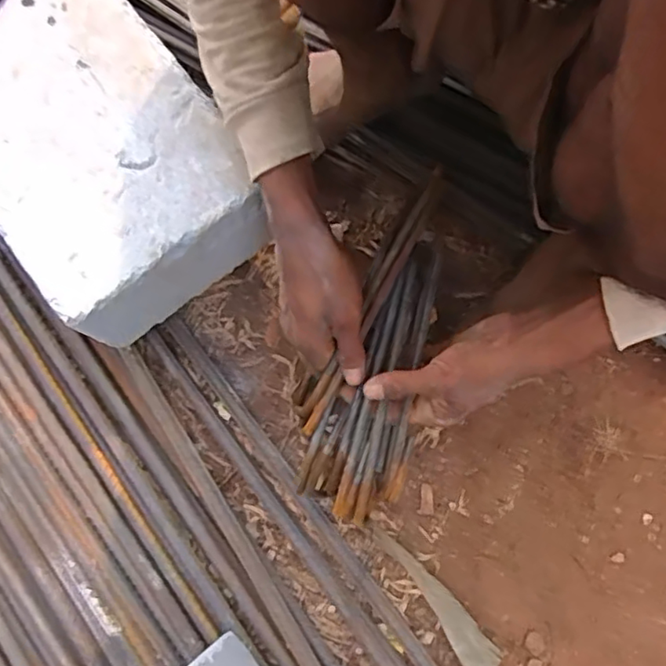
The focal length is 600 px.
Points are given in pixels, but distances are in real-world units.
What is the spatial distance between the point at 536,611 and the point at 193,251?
0.444 m

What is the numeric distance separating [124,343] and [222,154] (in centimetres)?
18.8

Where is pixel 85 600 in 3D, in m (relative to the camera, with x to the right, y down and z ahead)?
(-0.210, 0.231, 0.522)

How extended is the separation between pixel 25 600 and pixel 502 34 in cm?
59.2

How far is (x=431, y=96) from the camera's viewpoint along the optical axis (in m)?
0.599

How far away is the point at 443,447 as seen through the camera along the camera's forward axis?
57.9cm

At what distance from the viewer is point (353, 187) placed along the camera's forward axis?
25.97 inches

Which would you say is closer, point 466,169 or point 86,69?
point 86,69

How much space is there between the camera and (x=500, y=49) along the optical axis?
1.418ft

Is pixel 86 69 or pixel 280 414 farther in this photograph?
pixel 280 414

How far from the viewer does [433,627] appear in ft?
1.768

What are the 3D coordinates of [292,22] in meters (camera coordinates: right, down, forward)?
(-0.026, -0.216, 0.439)

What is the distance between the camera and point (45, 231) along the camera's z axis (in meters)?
0.498

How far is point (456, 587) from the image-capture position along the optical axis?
543 millimetres

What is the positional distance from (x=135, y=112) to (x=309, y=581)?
0.436 meters

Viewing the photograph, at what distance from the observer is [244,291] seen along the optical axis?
2.067 ft

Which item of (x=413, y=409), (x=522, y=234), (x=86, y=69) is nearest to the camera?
(x=413, y=409)

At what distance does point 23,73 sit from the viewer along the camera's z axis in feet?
1.746

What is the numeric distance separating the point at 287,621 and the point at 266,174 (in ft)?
1.218

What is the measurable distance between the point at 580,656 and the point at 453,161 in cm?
48.6

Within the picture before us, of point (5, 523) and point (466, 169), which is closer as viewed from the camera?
point (5, 523)

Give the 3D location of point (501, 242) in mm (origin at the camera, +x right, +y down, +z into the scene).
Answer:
(173, -90, 608)

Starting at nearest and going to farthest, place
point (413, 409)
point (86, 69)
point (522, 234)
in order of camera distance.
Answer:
point (413, 409) → point (86, 69) → point (522, 234)
